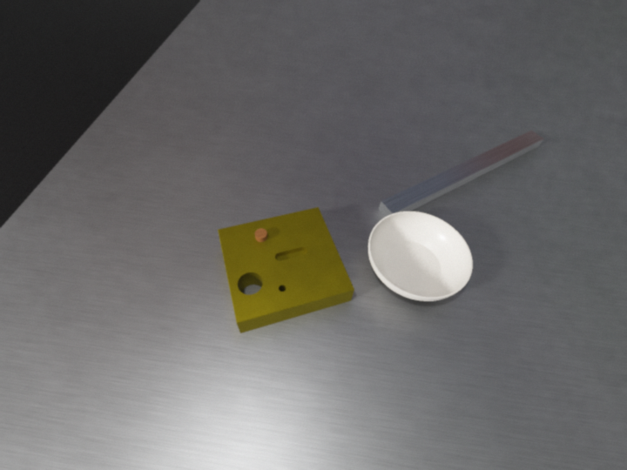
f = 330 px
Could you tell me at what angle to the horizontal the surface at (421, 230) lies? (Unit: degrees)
47
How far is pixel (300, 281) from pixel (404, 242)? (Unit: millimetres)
121
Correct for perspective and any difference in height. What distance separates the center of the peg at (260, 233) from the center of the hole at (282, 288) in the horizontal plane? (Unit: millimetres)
56
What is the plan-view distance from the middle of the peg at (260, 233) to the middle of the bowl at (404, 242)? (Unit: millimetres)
146
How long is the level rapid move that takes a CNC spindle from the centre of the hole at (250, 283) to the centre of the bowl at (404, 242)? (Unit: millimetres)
154
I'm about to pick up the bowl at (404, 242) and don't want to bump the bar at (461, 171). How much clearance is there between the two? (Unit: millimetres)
13
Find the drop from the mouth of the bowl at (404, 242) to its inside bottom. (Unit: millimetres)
25
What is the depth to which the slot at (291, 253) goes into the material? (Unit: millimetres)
6
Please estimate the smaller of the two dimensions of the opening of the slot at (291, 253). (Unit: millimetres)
9
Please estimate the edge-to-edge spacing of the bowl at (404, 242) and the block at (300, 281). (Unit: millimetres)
24
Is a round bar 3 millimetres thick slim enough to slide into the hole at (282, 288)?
Yes
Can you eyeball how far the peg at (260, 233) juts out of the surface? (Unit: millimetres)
6
